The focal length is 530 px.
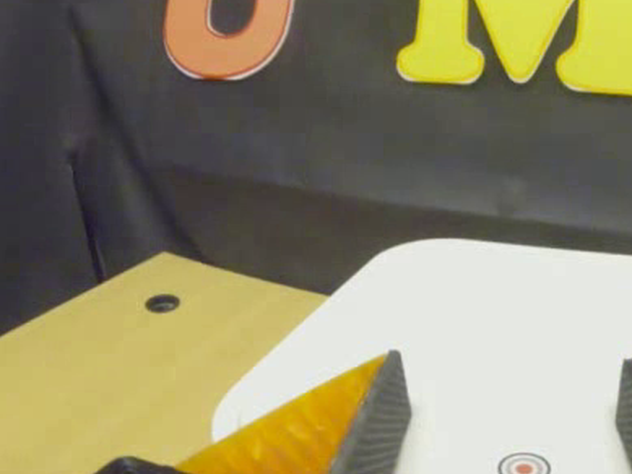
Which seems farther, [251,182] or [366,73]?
[251,182]

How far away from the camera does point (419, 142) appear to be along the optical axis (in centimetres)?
64.3

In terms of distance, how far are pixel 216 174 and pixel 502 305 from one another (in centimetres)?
69.4

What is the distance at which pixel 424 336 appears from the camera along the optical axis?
0.198 meters

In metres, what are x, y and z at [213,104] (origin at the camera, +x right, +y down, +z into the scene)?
(-0.177, -0.228, 0.806)

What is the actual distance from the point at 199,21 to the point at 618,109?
2.183 feet

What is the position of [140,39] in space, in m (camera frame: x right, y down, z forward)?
(-0.358, -0.379, 0.864)

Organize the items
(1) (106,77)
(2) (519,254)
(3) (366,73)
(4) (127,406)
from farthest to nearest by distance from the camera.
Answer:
(1) (106,77) > (3) (366,73) > (4) (127,406) > (2) (519,254)

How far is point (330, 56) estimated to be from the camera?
669mm

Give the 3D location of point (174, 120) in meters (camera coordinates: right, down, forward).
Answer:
(-0.260, -0.212, 0.868)

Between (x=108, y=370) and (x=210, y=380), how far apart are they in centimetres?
15.6

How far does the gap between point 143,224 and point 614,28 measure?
923 millimetres

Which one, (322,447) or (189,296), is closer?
(322,447)

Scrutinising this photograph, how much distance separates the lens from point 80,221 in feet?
3.511

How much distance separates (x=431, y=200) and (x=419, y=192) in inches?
0.76

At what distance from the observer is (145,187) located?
98.2 centimetres

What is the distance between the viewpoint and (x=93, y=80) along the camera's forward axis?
37.46 inches

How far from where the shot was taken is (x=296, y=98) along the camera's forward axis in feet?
2.356

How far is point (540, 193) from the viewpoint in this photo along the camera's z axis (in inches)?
22.72

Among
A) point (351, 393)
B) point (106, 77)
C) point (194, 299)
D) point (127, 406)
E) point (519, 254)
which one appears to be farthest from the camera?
point (106, 77)

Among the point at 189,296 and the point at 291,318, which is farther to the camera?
the point at 189,296

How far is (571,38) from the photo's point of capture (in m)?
0.486

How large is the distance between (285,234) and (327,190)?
0.119 meters
